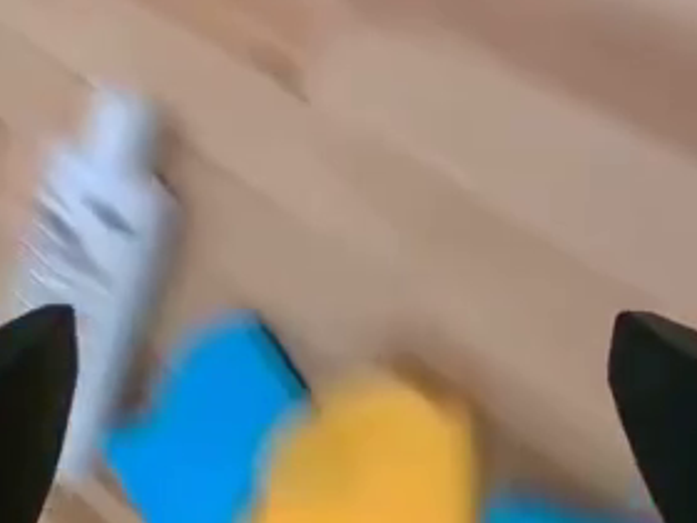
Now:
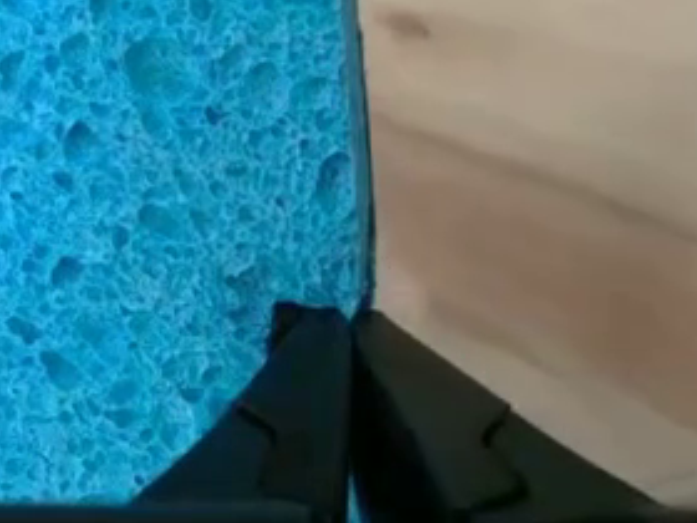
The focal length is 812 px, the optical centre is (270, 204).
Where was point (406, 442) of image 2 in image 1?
on the gripper
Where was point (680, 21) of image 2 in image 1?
out of view
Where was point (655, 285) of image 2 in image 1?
out of view
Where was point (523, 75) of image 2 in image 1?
out of view
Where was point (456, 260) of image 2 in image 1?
out of view
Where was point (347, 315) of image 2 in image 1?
on the gripper
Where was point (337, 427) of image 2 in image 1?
on the gripper
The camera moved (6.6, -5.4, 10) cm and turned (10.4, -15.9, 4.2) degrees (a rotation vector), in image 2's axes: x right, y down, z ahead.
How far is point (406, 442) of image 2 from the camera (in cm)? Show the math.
Same point in image 1: it moves with the camera, so can't triangulate
Estimated depth: about 7.2 cm
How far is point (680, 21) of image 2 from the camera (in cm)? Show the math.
Same point in image 1: out of view, so can't triangulate
Estimated depth: about 15.4 cm
